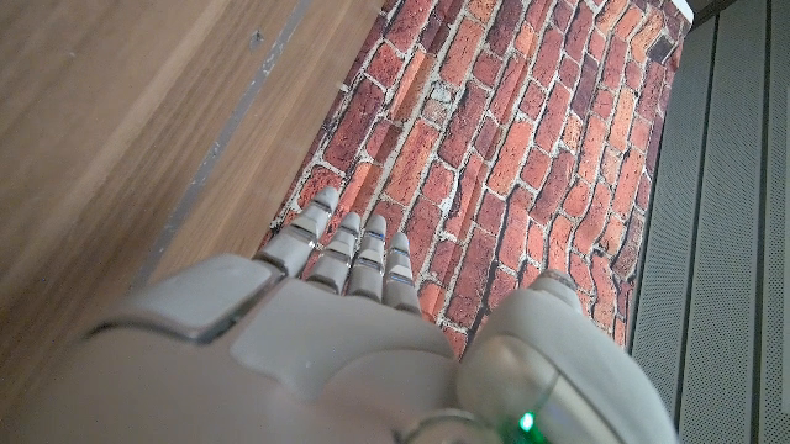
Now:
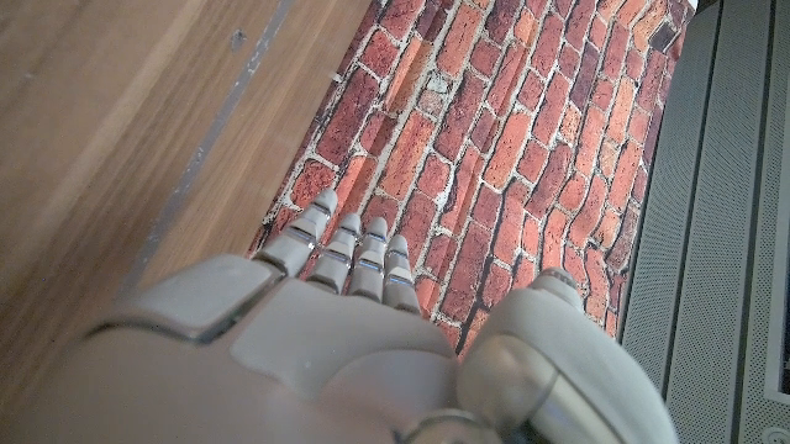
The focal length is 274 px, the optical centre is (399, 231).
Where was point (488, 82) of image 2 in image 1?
[490, 91]
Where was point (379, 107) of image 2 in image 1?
[384, 116]
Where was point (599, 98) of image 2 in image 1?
[600, 107]
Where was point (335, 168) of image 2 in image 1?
[341, 174]
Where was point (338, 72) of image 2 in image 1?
[345, 82]
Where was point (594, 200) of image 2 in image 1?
[598, 207]
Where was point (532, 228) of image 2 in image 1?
[537, 234]
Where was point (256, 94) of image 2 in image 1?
[269, 95]
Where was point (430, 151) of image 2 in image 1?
[434, 158]
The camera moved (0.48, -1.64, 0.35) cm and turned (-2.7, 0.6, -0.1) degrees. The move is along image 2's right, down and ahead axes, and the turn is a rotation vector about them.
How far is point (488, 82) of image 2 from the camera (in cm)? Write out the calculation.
Same point in image 1: (490, 91)
Lens distortion: small, but non-square pixels can throw off triangulation
Estimated depth: about 62.4 cm
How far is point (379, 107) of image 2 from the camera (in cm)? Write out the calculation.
Same point in image 1: (384, 116)
Lens distortion: small, but non-square pixels can throw off triangulation
Estimated depth: about 55.2 cm
